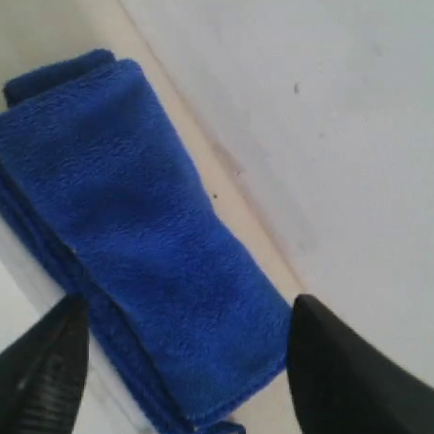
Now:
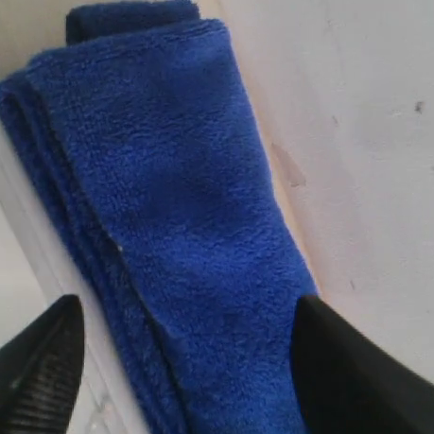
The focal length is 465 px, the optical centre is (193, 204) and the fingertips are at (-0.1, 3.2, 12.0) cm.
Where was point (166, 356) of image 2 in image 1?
[132, 330]
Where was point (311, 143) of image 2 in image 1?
[237, 136]
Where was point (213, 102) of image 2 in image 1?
[125, 125]
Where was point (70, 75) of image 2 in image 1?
[8, 132]
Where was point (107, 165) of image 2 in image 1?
[49, 192]
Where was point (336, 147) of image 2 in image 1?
[254, 135]
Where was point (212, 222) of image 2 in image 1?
[138, 217]
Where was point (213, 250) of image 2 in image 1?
[143, 238]
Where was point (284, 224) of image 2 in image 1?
[207, 207]
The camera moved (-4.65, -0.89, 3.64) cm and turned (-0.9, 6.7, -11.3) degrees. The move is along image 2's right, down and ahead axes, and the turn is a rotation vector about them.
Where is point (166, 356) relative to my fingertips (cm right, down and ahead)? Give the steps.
Match in image 1: (132, 330)
Lens distortion: small
With the camera's turn undone = (132, 330) rotated by (0.9, -6.7, 11.3) degrees = (53, 305)
Shift in x = 53 - 166 = -113 px
Pixels from centre = 53 - 193 = -140 px
Depth = (focal length * move right - pixels from centre * move ahead) / shift = (465 * (-4.65) - (-140) * 3.64) / (-113) = (-2162.25 - (-509.6)) / (-113) = -1652.65 / (-113) = 14.6 cm
Right of the camera = (x - centre x) * depth / focal length = (166 - 193) * 14.6 / 465 = -0.8 cm
Down from the camera = (y - centre y) * depth / focal length = (356 - 204) * 14.6 / 465 = 4.8 cm
Offset = (right, down, depth) - fingertips = (-0.8, 4.8, 14.6) - (-0.1, 3.2, 12.0) = (-0.7, 1.6, 2.6) cm
Between the fingers? no
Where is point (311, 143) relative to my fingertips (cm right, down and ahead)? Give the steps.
Match in image 1: (237, 136)
Lens distortion: small
With the camera's turn undone = (237, 136) rotated by (0.9, -6.7, 11.3) degrees = (196, 134)
Shift in x = 196 - 311 = -115 px
Pixels from centre = 196 - 193 = 3 px
Depth = (focal length * move right - pixels from centre * move ahead) / shift = (465 * (-4.65) - 3 * 3.64) / (-115) = (-2162.25 - 10.92) / (-115) = -2173.17 / (-115) = 18.9 cm
Right of the camera = (x - centre x) * depth / focal length = (311 - 193) * 18.9 / 465 = 4.8 cm
Down from the camera = (y - centre y) * depth / focal length = (143 - 204) * 18.9 / 465 = -2.5 cm
Offset = (right, down, depth) - fingertips = (4.8, -2.5, 18.9) - (-0.1, 3.2, 12.0) = (4.9, -5.7, 6.9) cm
Between the fingers? no
